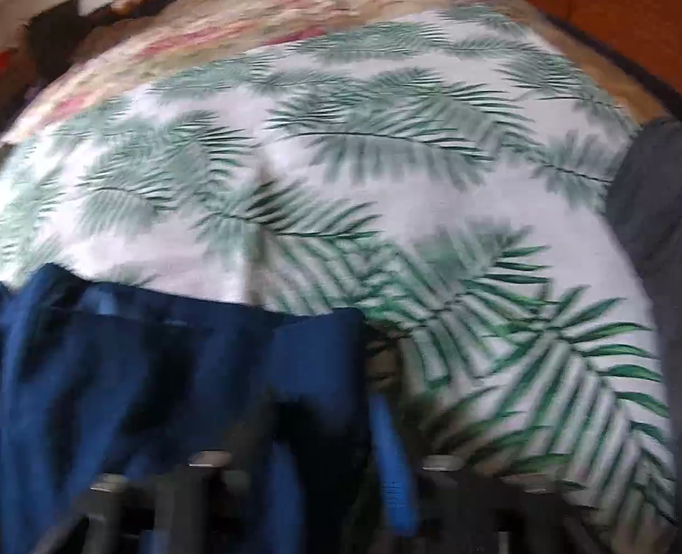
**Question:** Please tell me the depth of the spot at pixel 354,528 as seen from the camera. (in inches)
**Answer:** 3.8 inches

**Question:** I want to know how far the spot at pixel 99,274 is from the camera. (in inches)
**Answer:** 7.0 inches

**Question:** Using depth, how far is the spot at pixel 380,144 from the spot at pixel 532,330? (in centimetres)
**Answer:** 14.9 centimetres

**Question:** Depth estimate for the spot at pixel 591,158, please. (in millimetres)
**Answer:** 167 millimetres

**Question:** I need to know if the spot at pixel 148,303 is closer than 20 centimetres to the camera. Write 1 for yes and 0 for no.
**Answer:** 1

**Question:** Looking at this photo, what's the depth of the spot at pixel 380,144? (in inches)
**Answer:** 8.4 inches

